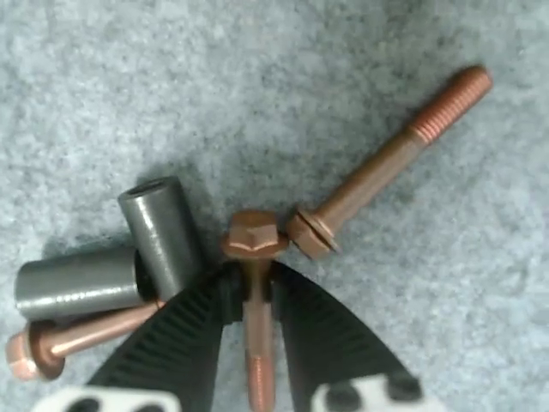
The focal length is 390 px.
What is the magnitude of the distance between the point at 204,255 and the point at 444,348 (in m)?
0.101

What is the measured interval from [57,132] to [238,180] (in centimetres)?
5.4

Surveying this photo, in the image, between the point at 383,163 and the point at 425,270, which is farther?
the point at 425,270

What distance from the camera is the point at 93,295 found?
0.362 ft

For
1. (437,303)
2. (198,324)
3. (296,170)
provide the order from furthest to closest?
(437,303), (296,170), (198,324)

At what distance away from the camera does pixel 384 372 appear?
7.9 centimetres

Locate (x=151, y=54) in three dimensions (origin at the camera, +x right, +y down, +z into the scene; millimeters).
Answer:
(-34, -42, 109)

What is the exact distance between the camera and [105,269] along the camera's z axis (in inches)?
4.42

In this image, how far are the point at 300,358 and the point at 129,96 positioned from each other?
0.084 m

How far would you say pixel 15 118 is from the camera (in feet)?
0.360

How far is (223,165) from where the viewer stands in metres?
0.120

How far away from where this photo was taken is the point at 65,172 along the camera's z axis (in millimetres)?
116

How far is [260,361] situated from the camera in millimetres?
124

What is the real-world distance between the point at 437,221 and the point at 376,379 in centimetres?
7.2

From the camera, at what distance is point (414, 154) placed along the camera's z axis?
11.6 centimetres

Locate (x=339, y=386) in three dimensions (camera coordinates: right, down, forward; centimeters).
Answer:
(1.3, 3.6, 7.7)

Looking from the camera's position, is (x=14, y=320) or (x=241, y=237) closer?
(x=241, y=237)
